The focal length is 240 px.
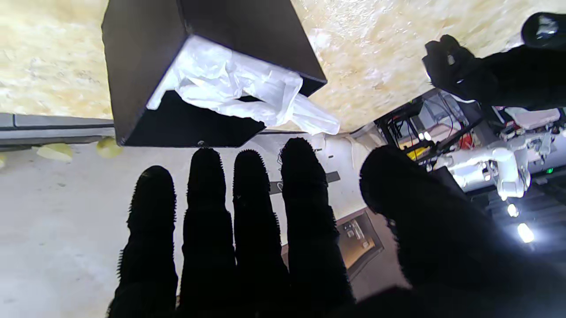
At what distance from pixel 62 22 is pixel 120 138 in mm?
148

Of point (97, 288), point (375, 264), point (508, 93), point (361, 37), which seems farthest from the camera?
point (375, 264)

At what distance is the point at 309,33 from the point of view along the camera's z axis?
0.375 metres

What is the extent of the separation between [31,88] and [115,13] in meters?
0.199

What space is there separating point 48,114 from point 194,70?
36.1 centimetres

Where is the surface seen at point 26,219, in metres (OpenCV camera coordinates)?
(-0.324, 0.081, 0.313)

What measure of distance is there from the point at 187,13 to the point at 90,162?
378 millimetres

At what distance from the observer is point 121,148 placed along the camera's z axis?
442 mm

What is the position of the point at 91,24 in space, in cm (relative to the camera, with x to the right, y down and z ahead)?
(-19.5, -14.5, 25.7)

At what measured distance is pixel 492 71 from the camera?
206mm

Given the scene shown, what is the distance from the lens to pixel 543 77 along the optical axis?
180 millimetres

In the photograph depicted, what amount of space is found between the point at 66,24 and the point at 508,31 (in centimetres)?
83.0

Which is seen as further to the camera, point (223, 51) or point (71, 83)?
point (71, 83)

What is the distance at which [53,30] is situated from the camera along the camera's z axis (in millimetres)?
251

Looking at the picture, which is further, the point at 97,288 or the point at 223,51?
the point at 97,288

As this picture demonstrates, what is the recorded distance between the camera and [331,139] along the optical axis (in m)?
1.024

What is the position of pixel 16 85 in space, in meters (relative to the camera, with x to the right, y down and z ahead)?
(-0.325, -0.093, 0.299)

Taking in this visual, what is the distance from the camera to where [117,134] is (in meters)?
0.225

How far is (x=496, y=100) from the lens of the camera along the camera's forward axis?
0.689ft

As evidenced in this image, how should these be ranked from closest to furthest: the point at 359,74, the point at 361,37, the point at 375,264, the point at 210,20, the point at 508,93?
the point at 210,20 → the point at 508,93 → the point at 361,37 → the point at 359,74 → the point at 375,264

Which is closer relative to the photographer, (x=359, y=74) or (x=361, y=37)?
(x=361, y=37)

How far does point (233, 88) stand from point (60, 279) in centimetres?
33.6

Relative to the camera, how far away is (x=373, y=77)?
0.579 m
